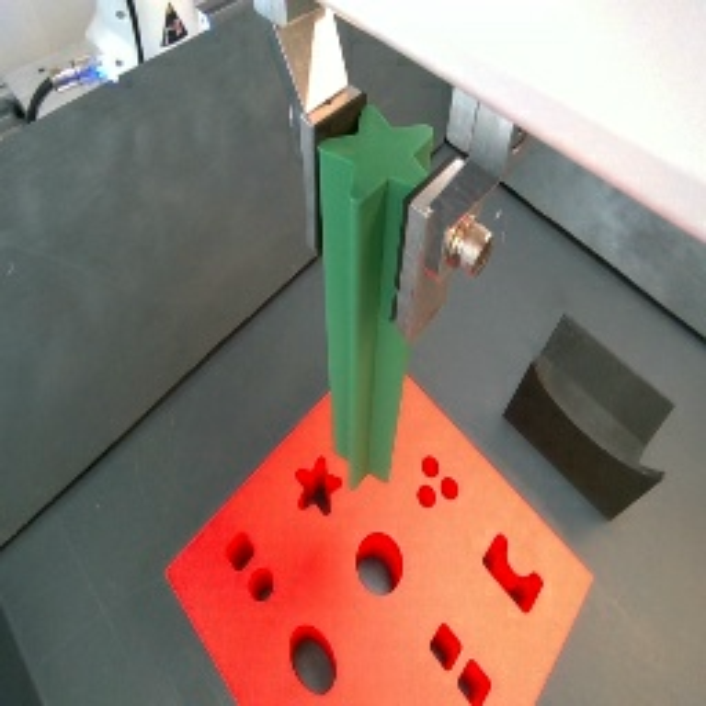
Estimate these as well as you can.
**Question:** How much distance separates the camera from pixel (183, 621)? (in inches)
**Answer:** 13.7 in or so.

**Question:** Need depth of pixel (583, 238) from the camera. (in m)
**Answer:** Pixel (583, 238) sits about 0.550 m away.

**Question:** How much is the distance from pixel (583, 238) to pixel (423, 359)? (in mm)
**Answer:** 263 mm

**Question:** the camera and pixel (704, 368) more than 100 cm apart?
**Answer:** No

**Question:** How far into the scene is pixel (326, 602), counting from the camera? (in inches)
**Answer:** 12.3 in from the camera.

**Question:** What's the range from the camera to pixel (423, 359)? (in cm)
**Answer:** The camera is 46.6 cm from pixel (423, 359).

